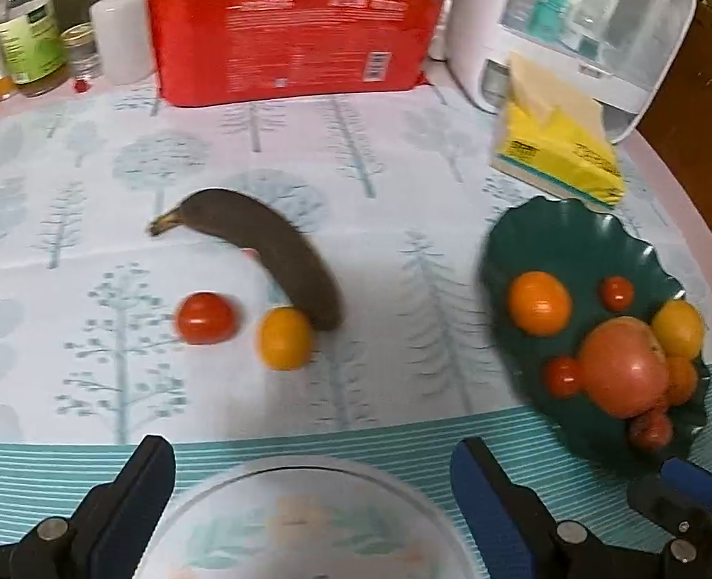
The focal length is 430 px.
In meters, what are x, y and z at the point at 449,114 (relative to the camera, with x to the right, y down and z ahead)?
(0.106, -0.192, 0.438)

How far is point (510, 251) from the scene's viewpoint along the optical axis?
1.016 ft

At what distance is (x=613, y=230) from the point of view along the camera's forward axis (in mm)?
348

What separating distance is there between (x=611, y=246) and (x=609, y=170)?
0.076 metres

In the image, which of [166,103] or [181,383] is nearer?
[181,383]

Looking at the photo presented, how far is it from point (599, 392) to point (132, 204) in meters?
0.359

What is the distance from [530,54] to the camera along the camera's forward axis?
0.365m

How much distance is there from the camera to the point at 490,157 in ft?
1.329

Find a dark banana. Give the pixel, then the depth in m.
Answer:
(272, 256), 0.260 m

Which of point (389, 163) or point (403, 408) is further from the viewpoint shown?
point (389, 163)

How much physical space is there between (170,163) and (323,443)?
0.847 ft

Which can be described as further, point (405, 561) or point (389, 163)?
point (389, 163)

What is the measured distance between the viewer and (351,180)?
0.347 m

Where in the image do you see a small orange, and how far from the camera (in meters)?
(286, 338), 0.229 meters

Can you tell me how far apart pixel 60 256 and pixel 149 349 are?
113 mm

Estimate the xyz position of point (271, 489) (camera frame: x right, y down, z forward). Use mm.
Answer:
(-43, 105, 206)

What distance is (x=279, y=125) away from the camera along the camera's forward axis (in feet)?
1.236

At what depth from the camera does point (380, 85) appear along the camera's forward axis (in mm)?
430

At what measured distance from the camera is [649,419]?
234 millimetres

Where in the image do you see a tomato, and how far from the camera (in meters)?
[207,319], 0.229 meters

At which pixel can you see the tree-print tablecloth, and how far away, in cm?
(31, 249), 26.0 cm
